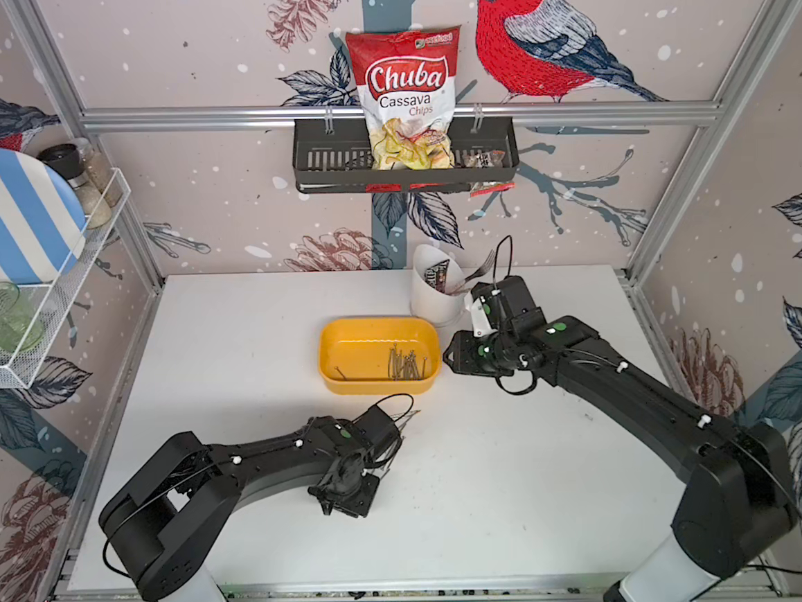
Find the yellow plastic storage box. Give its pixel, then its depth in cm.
(359, 357), 107.9 cm
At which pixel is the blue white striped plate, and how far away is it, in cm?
(1, 215), 73.3 cm
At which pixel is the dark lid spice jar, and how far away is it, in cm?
(66, 159), 80.9 cm
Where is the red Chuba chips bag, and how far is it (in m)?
(406, 77), 0.813 m
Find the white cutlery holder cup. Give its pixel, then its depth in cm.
(438, 296), 102.6 cm
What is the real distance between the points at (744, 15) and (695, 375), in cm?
67.0
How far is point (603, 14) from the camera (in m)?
0.852
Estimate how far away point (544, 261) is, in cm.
126.4
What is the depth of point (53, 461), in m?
0.900
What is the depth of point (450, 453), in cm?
94.0
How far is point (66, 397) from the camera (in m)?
0.943
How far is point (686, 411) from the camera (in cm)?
50.2
